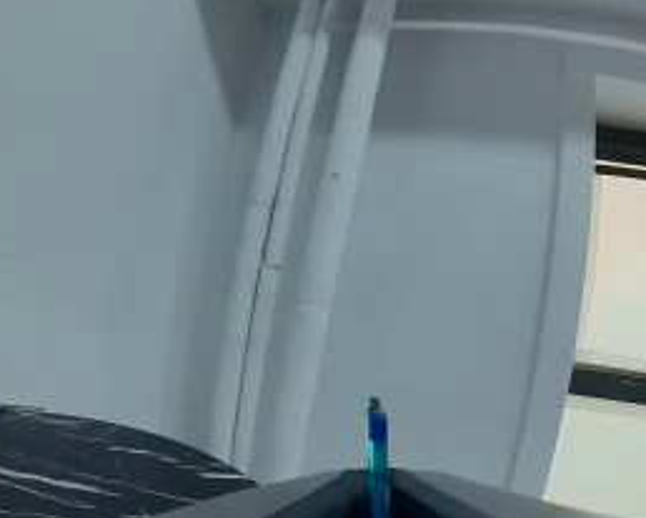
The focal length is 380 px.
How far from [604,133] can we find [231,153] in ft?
4.51

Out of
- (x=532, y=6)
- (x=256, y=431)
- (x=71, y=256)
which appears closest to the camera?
(x=71, y=256)

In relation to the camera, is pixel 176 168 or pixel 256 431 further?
pixel 176 168

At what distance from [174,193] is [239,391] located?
619 millimetres

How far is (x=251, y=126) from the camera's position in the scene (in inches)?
52.54

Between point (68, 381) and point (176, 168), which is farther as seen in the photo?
point (176, 168)

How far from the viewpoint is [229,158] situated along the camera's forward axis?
1.34 metres

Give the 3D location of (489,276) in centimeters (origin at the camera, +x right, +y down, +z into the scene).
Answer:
(46.1, 4.5, 98.9)

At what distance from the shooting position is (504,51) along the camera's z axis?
1.06 metres

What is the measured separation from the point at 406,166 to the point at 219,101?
2.198 feet

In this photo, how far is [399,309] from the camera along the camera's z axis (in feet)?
3.50

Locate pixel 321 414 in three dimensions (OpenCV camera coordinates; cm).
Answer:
(-1.0, 47.3, 110.2)

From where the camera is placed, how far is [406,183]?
1.11 metres

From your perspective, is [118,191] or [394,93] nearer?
[118,191]

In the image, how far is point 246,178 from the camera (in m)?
1.30

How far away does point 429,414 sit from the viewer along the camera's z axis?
99.1 centimetres

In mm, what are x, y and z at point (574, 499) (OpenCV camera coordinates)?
(904, 878, 1042)

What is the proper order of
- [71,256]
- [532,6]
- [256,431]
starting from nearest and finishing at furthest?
[71,256] < [256,431] < [532,6]

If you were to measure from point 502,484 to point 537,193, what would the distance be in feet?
2.77

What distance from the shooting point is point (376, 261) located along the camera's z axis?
3.640 feet

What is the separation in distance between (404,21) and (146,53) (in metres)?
0.83

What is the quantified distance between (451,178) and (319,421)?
32.95 inches

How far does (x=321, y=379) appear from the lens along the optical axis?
111.8cm
